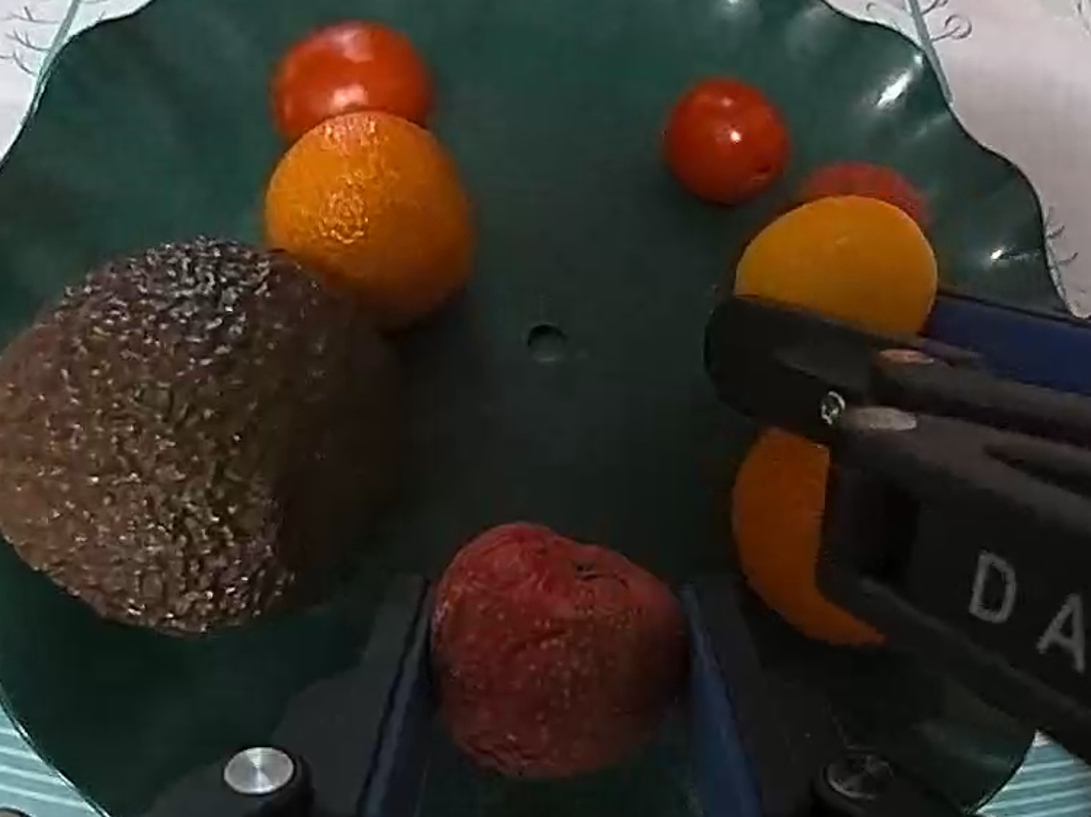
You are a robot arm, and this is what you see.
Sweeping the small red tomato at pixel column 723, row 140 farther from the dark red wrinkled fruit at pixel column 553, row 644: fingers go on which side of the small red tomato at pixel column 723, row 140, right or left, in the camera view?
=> left
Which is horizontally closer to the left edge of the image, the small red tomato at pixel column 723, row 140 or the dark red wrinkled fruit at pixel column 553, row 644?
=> the dark red wrinkled fruit
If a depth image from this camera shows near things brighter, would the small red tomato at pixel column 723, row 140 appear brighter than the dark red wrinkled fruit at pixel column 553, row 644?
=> no
